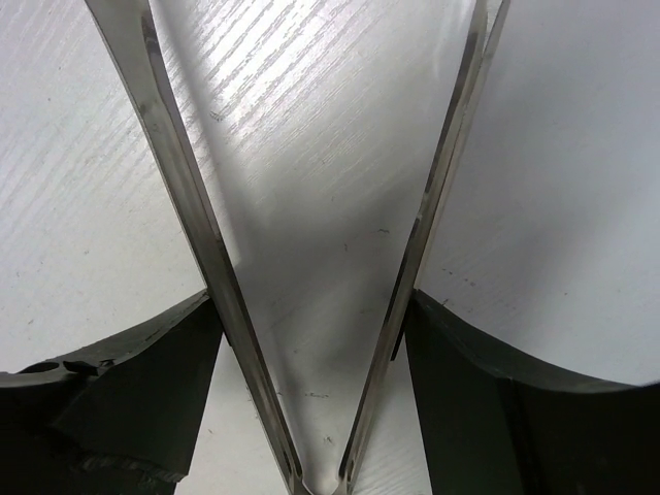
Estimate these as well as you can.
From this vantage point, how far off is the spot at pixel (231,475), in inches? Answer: Around 7.6 in.
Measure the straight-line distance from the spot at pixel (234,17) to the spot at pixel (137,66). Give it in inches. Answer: Around 1.3 in.
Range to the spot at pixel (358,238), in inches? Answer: Around 5.6 in.
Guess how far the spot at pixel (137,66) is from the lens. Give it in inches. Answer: Around 4.8 in.
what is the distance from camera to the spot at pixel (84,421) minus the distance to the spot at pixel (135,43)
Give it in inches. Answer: Around -2.1 in.
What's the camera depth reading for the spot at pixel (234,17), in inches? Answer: Around 4.6 in.
